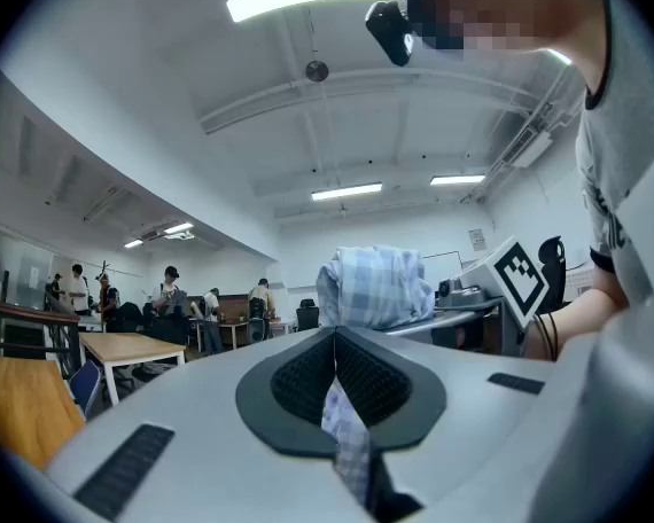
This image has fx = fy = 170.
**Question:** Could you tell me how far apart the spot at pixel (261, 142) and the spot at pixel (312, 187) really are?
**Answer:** 115 centimetres.

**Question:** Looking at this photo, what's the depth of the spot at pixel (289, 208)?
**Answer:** 372 centimetres.

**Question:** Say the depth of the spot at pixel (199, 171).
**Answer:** 165 centimetres.

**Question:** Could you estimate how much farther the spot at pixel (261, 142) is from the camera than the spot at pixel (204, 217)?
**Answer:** 34 centimetres.

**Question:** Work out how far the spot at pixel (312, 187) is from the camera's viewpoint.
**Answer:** 292 centimetres.

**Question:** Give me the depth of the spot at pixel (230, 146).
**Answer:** 205 centimetres.

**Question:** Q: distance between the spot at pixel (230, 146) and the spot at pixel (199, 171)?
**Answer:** 75 centimetres.

